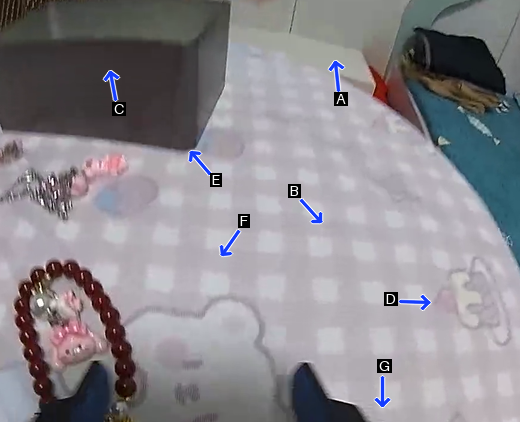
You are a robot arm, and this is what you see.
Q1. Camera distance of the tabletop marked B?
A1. 19.0 cm

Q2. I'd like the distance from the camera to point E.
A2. 21.2 cm

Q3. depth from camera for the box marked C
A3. 17.5 cm

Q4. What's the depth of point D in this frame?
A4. 16.7 cm

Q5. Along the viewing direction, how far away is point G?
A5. 12.9 cm

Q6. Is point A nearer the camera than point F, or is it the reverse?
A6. point F

